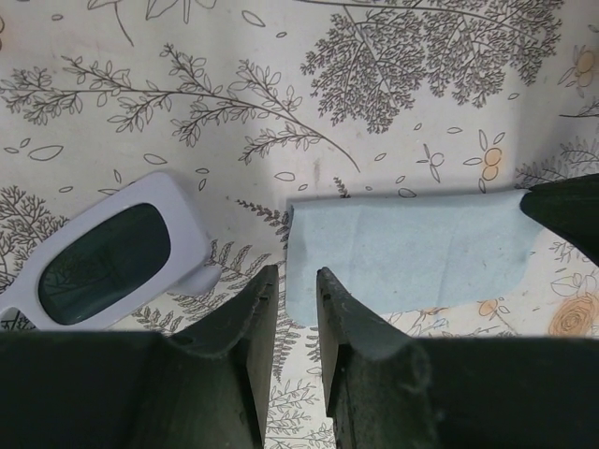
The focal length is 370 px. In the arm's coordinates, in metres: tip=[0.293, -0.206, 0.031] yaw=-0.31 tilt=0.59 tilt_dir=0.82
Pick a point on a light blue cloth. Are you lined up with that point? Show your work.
Light blue cloth: pixel (401, 248)
Where the gripper would land: (284, 256)
Gap right in the picture: about 0.061 m
Gap up in the picture: about -0.003 m
Picture right, in the arm's axes = (cos(yaw), sin(yaw)) = (cos(-0.31), sin(-0.31)) = (0.952, -0.305)
Picture up, in the arm's axes = (-sin(yaw), cos(yaw)) = (0.305, 0.952)
Move = gap right * picture right + gap up * picture up = 0.061 * (0.952, -0.305) + (-0.003) * (0.305, 0.952) = (0.057, -0.021) m
Goal = tip + move = (0.293, -0.206) + (0.057, -0.021) = (0.350, -0.227) m
Length of the move = sqrt(0.057^2 + (-0.021)^2) = 0.061 m
Lined up (within 0.02 m)? 0.061 >= 0.02, so no
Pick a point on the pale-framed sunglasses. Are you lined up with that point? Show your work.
Pale-framed sunglasses: pixel (102, 252)
Where the gripper would land: (284, 256)
Gap right in the picture: about -0.070 m
Gap up in the picture: about 0.015 m
Picture right, in the arm's axes = (cos(yaw), sin(yaw)) = (cos(-0.31), sin(-0.31)) = (0.952, -0.305)
Picture up, in the arm's axes = (-sin(yaw), cos(yaw)) = (0.305, 0.952)
Move = gap right * picture right + gap up * picture up = -0.070 * (0.952, -0.305) + 0.015 * (0.305, 0.952) = (-0.062, 0.036) m
Goal = tip + move = (0.293, -0.206) + (-0.062, 0.036) = (0.231, -0.170) m
Length of the move = sqrt((-0.062)^2 + 0.036^2) = 0.072 m
Lined up (within 0.02 m)? 0.072 >= 0.02, so no
